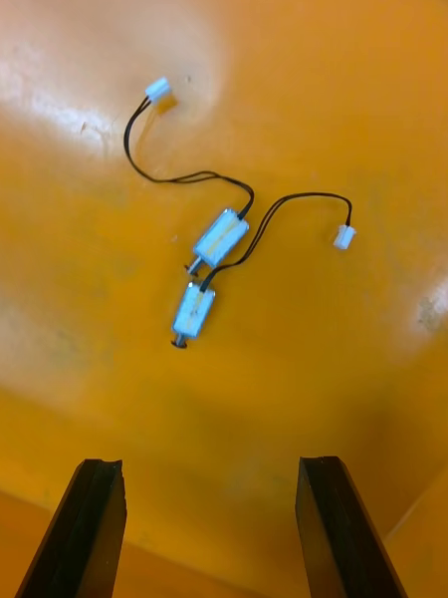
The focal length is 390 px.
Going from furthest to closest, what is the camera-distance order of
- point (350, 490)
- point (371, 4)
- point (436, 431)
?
point (436, 431), point (371, 4), point (350, 490)

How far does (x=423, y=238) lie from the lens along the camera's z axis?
157 mm

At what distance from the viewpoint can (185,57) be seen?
0.442 ft

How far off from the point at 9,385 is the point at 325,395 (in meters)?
0.139

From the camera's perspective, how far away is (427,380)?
175 millimetres

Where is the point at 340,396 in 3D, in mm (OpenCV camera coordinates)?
(52, 43, 176)

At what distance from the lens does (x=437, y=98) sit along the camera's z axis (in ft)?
0.465

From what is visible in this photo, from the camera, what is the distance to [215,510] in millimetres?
192

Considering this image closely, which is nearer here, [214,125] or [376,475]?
[214,125]

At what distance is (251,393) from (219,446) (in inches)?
1.20

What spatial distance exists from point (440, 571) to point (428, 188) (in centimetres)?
16.2

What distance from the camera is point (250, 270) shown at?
158mm

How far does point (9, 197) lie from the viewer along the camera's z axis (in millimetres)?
146

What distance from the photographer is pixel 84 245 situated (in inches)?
6.01

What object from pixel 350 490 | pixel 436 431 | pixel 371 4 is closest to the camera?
pixel 350 490

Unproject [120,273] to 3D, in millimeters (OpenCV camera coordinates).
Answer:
(-41, -10, 157)

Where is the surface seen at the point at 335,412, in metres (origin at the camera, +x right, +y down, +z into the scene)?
(0.050, 0.051, 0.178)

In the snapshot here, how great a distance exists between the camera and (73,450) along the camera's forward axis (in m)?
0.180

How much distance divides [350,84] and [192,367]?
126mm

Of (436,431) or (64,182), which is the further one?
(436,431)

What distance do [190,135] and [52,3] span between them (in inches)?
2.49

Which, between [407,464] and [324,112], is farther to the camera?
[407,464]

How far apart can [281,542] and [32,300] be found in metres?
0.168
